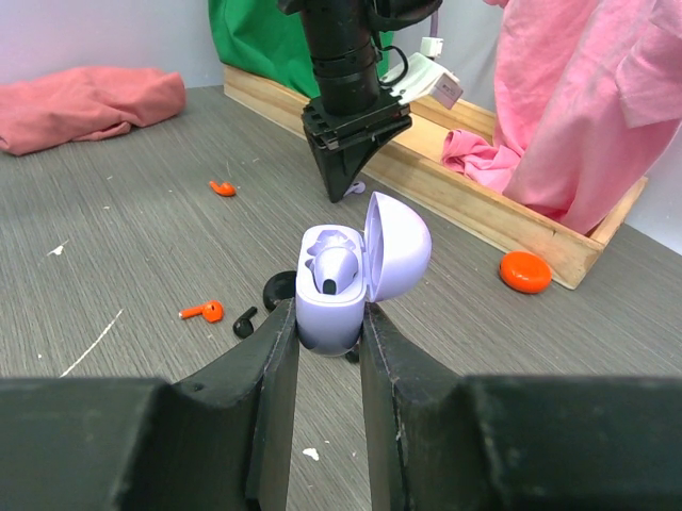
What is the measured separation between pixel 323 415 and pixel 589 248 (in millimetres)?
293

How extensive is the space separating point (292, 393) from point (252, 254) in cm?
28.2

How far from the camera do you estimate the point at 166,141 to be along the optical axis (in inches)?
20.66

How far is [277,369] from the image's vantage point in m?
0.090

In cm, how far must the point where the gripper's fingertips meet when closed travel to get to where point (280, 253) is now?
25.5

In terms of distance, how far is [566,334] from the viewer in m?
0.372

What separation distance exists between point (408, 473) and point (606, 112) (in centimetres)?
37.2

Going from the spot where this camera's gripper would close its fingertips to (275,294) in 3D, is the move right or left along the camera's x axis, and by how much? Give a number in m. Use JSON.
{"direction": "left", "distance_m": 0.045}

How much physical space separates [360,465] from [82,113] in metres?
0.485

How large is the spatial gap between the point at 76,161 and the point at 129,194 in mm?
93

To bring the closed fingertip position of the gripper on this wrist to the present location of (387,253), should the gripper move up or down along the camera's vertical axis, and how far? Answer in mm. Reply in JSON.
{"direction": "up", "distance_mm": 20}

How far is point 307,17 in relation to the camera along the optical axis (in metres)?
0.340

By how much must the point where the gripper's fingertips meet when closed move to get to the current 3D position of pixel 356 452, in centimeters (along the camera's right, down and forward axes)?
(1.6, 10.6, 11.7)

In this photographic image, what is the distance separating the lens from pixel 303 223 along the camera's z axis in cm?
43.9

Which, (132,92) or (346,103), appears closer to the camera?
(346,103)

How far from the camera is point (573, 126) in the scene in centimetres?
35.8

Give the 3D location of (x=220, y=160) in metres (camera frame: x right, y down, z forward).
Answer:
(-0.141, -0.122, 0.510)

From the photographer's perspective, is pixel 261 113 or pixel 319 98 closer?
pixel 319 98

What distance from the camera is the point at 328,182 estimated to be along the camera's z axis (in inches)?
17.56

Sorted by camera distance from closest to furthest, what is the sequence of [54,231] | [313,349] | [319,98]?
[313,349]
[54,231]
[319,98]

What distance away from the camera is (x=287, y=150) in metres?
0.550

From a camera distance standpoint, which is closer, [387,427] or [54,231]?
[387,427]

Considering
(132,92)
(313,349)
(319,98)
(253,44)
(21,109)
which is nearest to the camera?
(313,349)

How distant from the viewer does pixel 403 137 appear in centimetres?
62.3

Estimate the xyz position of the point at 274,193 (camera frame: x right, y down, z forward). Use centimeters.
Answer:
(-6.9, -7.6, 47.2)

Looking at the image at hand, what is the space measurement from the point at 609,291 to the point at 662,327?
0.179 feet

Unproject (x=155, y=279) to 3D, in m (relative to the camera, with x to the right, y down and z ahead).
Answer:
(-0.152, 0.016, 0.351)
